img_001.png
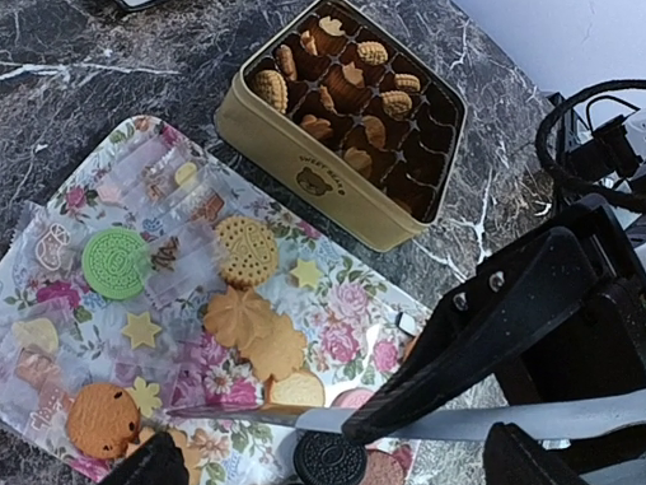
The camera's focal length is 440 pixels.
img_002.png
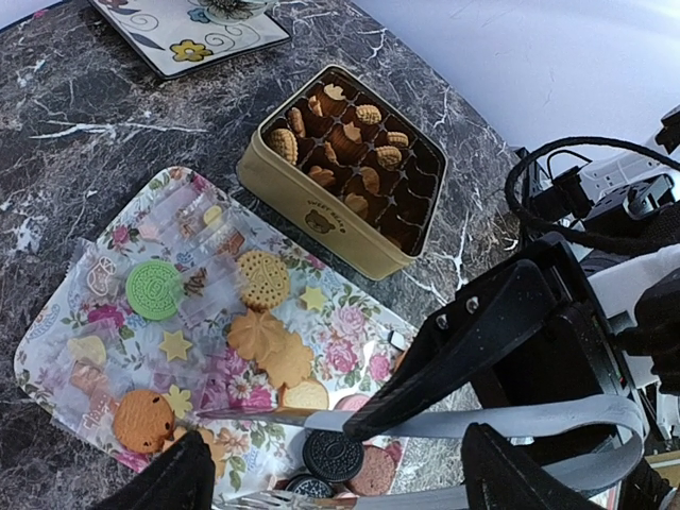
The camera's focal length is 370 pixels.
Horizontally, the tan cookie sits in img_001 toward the left.
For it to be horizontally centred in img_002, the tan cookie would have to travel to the right.
